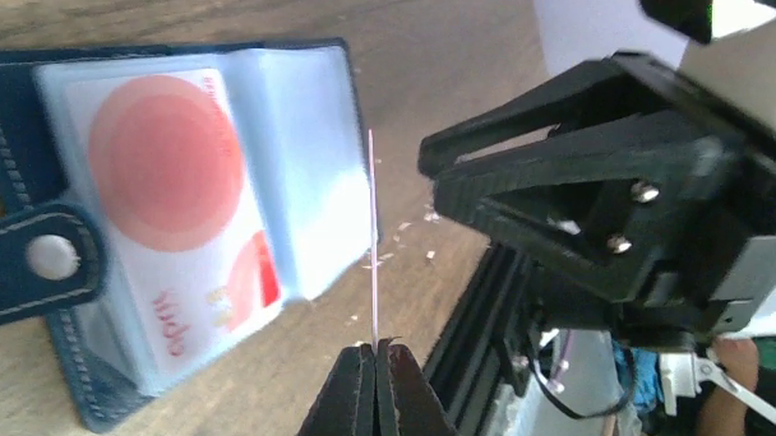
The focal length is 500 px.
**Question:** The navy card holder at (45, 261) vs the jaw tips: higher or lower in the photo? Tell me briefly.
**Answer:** In the photo, the navy card holder at (45, 261) appears higher than the jaw tips.

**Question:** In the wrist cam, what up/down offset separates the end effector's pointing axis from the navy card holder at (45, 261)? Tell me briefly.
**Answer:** Target offset 14 mm up.

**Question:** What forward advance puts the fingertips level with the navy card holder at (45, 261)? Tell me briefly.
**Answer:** 18 mm in the pointing direction.

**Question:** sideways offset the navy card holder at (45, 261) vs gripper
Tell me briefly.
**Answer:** 70 mm left.

